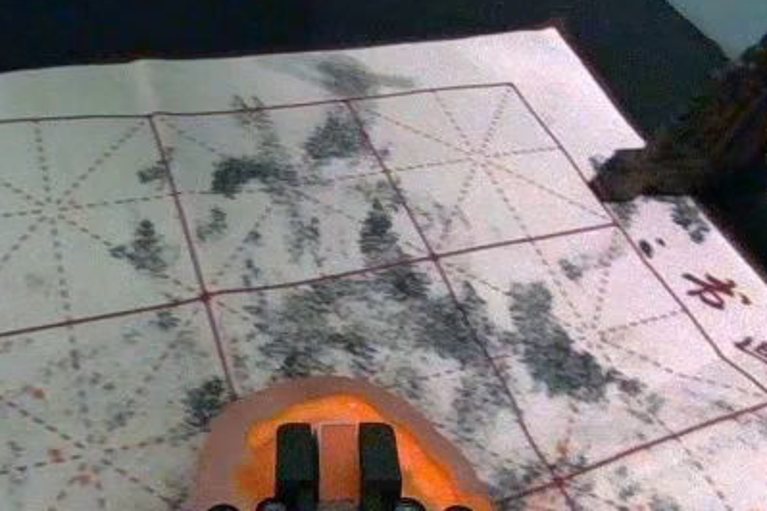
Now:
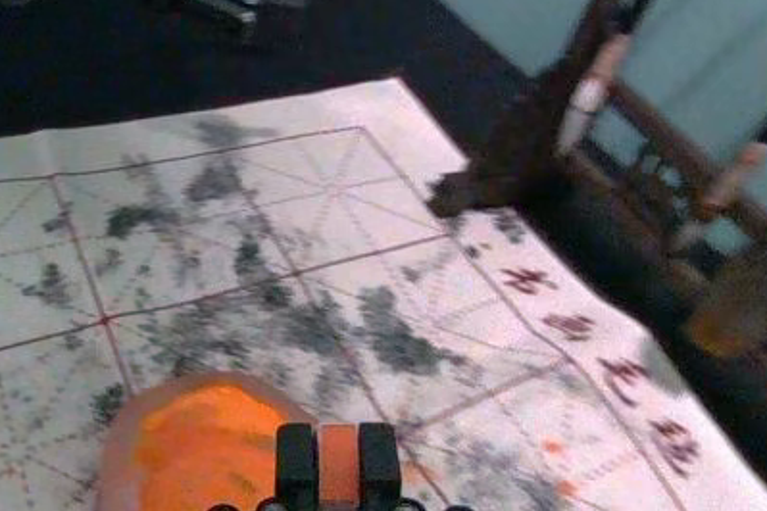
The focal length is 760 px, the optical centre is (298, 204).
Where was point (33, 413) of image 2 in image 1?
[115, 407]
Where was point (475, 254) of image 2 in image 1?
[650, 252]
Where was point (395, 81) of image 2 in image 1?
[553, 33]
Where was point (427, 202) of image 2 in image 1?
[591, 182]
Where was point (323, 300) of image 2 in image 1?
[465, 294]
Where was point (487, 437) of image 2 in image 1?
[671, 493]
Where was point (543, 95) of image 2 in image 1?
[764, 62]
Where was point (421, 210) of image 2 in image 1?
[584, 191]
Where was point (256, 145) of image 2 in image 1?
[389, 96]
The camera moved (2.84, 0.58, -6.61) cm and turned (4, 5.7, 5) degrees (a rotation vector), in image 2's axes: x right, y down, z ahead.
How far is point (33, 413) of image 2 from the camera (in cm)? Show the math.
Same point in image 1: (115, 407)
Lens distortion: small
Corrected for the turn = (115, 407) rotated by (-4, -5.7, -5) degrees = (50, 491)
Parallax in y = 491 − 413 = 78 px
Pixels from centre = 491 − 204 = 287 px
Depth = (focal length × move down − pixels from centre × move ahead) ÷ parallax = (760 × 0.58 − 287 × (-6.61)) ÷ 78 = (440.8 − (-1897.07)) ÷ 78 = 2337.87 ÷ 78 = 30.0 cm
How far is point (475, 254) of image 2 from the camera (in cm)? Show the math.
Same point in image 1: (650, 252)
Lens distortion: small
Corrected for the turn = (650, 252) rotated by (-4, -5.7, -5) degrees = (569, 276)
Parallax in x = 569 − 475 = 94 px
Pixels from centre = 569 − 298 = 271 px
Depth = (focal length × move right − pixels from centre × move ahead) ÷ parallax = (760 × 2.84 − 271 × (-6.61)) ÷ 94 = (2158.4 − (-1791.31)) ÷ 94 = 3949.71 ÷ 94 = 42.0 cm
